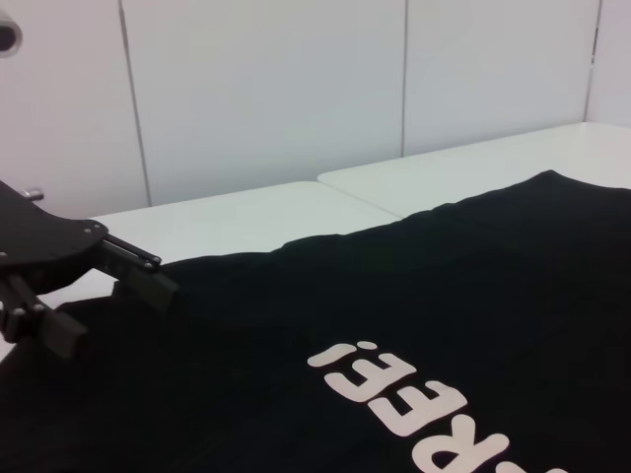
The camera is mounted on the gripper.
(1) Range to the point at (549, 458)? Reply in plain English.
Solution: I'd estimate 0.308 metres.
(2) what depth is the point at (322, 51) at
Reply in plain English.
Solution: Its depth is about 0.830 metres.
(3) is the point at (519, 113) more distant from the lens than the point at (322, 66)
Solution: yes
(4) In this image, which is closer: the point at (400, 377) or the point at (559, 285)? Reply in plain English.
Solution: The point at (400, 377) is in front.
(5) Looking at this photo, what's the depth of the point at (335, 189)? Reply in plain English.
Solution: Depth: 0.783 metres.
